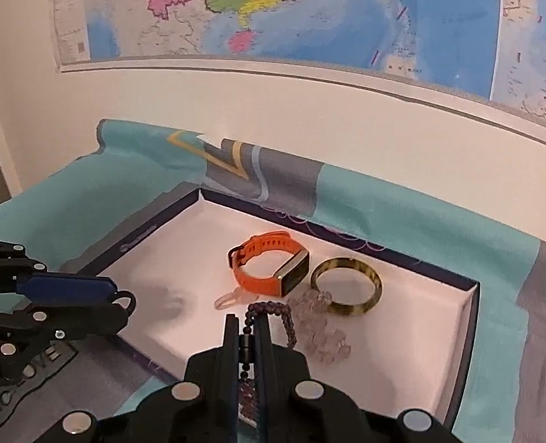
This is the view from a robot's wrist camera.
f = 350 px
- the spot at 427,154 observed depth (centimeters): 32
- viewer distance to the spot at 99,73 (centimeters): 54
- depth to the spot at 293,20 (centimeters): 33
